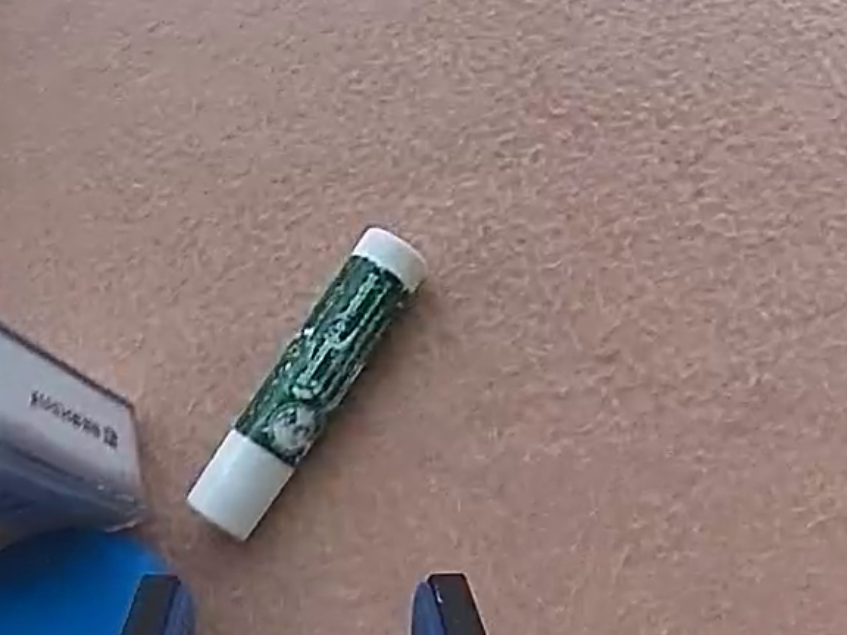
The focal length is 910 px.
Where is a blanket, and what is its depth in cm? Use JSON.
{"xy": [809, 81], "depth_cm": 18.2}
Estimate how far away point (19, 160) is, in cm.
25.5
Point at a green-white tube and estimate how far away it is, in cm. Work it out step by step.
Position in the image: (319, 377)
Endpoints: (213, 526), (403, 242)
Apparent size = √((403 − 213)² + (526 − 242)²) = 342 px
Physical size ≈ 7.1 cm
Depth = focal length × physical size ÷ apparent size = 910 × 7.1 ÷ 342 = 18.9 cm
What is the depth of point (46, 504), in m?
0.18
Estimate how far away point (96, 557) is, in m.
0.19
